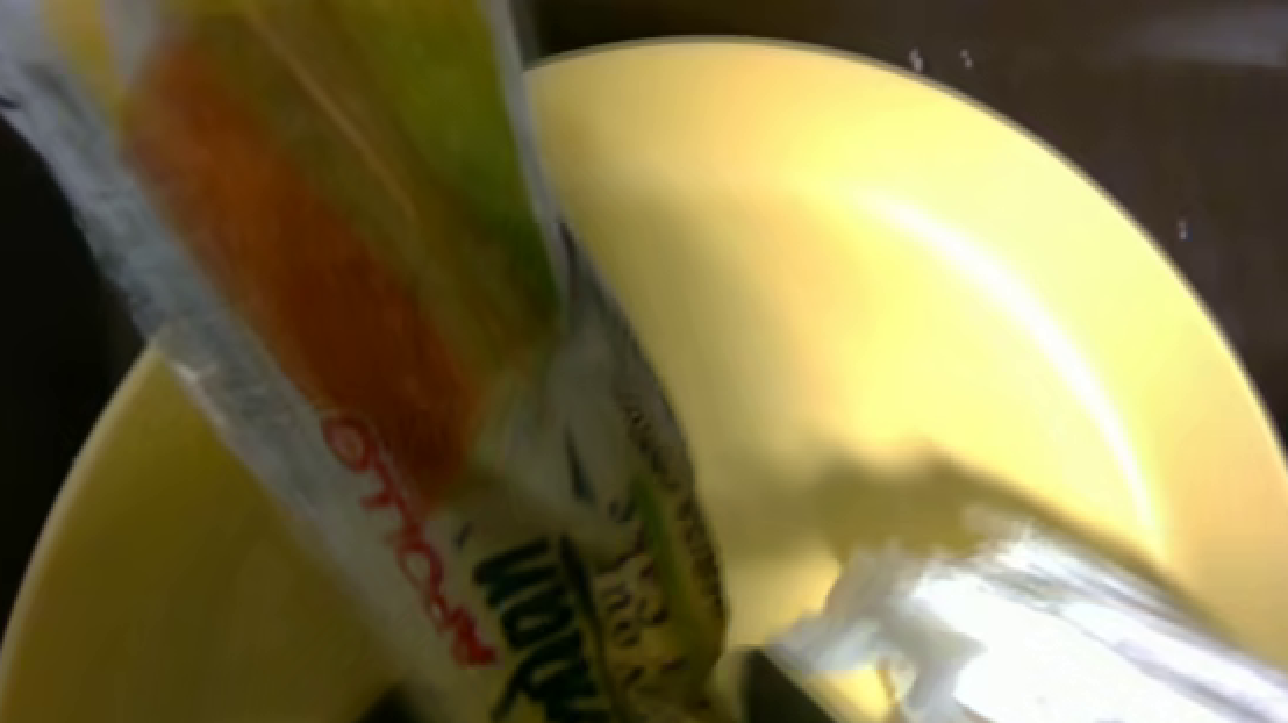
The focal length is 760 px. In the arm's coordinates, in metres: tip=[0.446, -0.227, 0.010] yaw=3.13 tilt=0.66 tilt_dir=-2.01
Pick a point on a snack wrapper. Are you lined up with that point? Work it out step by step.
Snack wrapper: pixel (468, 419)
Going straight down, the gripper lands at: (577, 687)
Error right in the picture ≈ -0.017 m
Error up in the picture ≈ 0.031 m
Picture right, in the arm's axes = (cos(yaw), sin(yaw)) = (cos(3.13), sin(3.13)) = (-1.000, 0.012)
Picture up, in the arm's axes = (-sin(yaw), cos(yaw)) = (-0.012, -1.000)
Move = error right · picture right + error up · picture up = -0.017 · (-1.000, 0.012) + 0.031 · (-0.012, -1.000) = (0.017, -0.031) m
New position = tip + move = (0.446, -0.227) + (0.017, -0.031) = (0.463, -0.258) m
Distance to move = √(0.017² + (-0.031)²) = 0.035 m
Lined up (within 0.02 m)? 0.035 ≥ 0.02, so no
